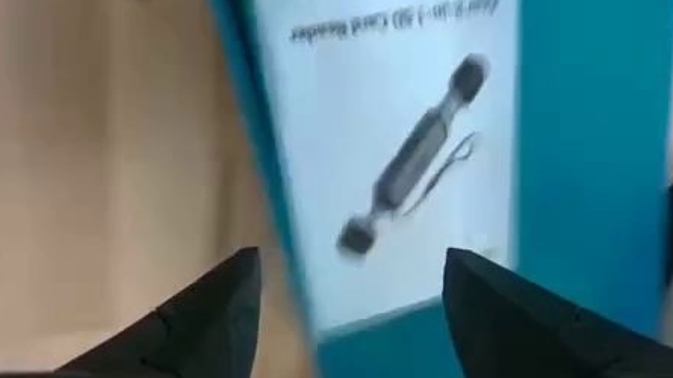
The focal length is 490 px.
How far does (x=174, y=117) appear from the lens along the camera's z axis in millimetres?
163

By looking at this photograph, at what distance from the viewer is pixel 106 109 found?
15.4 cm

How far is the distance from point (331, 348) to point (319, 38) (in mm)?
123

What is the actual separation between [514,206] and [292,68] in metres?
0.11

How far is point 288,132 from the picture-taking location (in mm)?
153

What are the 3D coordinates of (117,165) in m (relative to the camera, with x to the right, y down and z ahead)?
(-0.073, -0.008, 0.161)

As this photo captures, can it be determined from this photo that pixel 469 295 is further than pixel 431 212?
No

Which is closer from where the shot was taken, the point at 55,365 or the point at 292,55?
the point at 292,55

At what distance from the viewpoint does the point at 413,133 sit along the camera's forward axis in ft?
0.57

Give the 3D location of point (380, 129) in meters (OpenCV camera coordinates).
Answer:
(0.015, -0.020, 0.167)

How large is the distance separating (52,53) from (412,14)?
0.11 m

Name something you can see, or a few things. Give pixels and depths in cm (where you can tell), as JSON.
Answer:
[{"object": "white printed packet", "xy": [393, 147], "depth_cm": 17.2}, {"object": "teal bin", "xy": [590, 147]}]

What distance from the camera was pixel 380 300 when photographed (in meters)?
0.19

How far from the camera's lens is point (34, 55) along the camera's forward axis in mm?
142

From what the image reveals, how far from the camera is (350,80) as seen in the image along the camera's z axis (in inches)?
6.15

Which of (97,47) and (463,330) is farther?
(97,47)

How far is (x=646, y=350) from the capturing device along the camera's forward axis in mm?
65

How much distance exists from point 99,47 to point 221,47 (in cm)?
3.8
